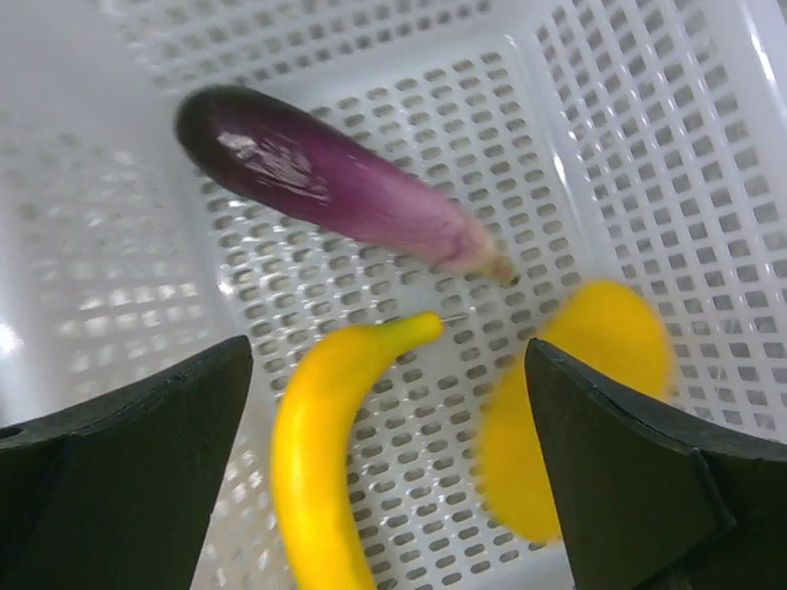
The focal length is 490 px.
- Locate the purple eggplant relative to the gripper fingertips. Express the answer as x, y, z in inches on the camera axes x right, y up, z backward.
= (-2.0, 3.0, -1.8)
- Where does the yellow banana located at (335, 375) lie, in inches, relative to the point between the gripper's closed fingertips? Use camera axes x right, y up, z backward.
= (-1.0, -0.7, -2.6)
